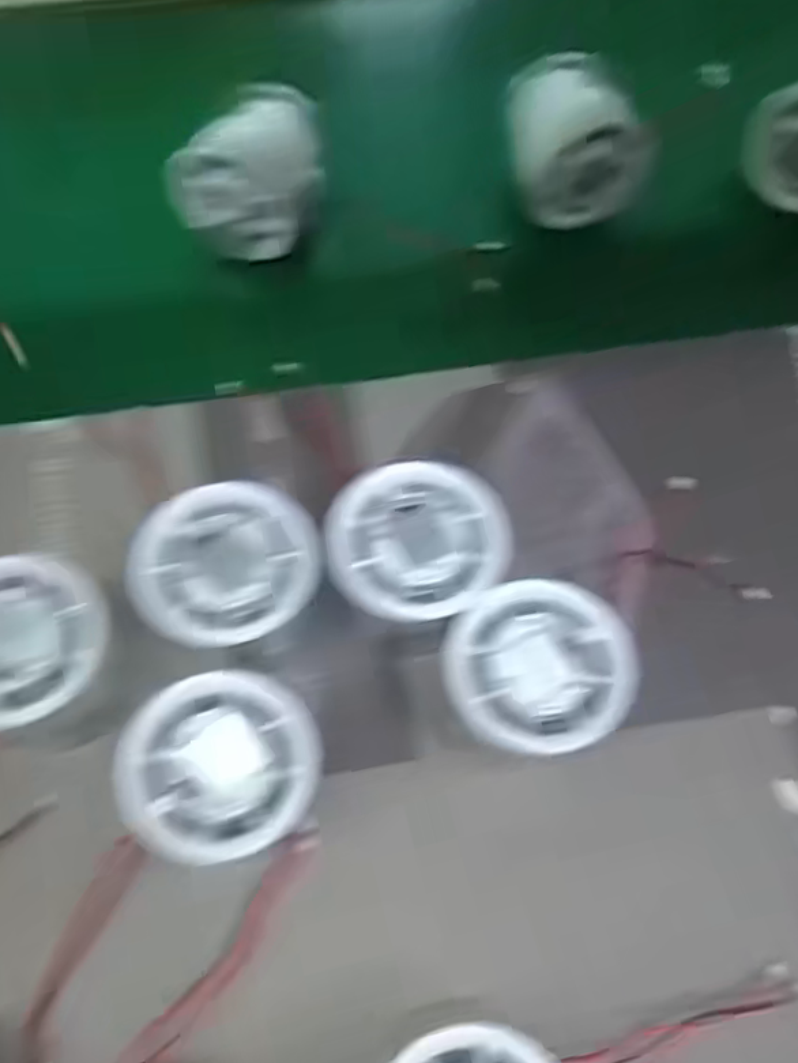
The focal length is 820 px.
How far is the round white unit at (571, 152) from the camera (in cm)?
40.5
